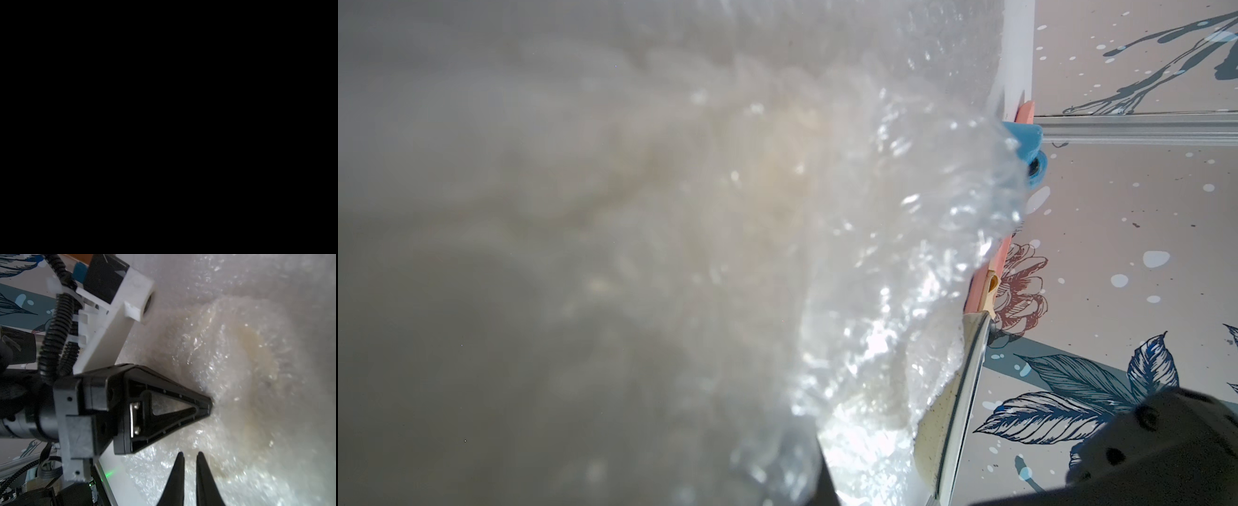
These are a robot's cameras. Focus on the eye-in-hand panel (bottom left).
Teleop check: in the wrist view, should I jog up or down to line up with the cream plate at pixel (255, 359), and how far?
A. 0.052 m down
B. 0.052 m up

B

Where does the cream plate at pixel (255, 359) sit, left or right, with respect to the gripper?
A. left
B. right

B

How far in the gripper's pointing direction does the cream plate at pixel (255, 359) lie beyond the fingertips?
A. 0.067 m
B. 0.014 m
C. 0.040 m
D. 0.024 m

C

